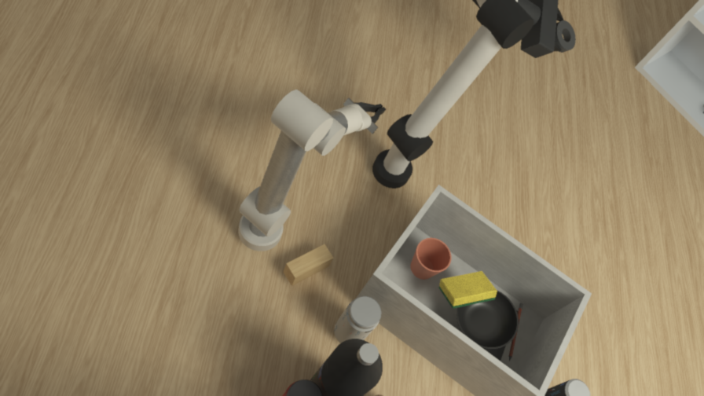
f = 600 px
Tell me which of the surface at (584, 56) and the cup at (430, 258) is more distant from the lens. -> surface at (584, 56)
Need depth of the bowl at (489, 322) from the camera. Report lengths in m. Digits only. -> 1.28
The block at (308, 265) closer than the surface at (412, 88)? (yes/no) -> Yes
Measure how far the jar at (357, 319) and the block at (308, 265) are from each other. Report lengths in m. Digits only. -> 0.18
From this vantage point, how far off is the surface at (212, 145) in m? Digits only. -> 1.38
Less than 2 m from the camera: is that where the surface at (500, 317) is? (yes/no) -> Yes
Relative to the jar at (357, 319), how far back does the surface at (533, 289) sit in m? Digits only. -> 0.19
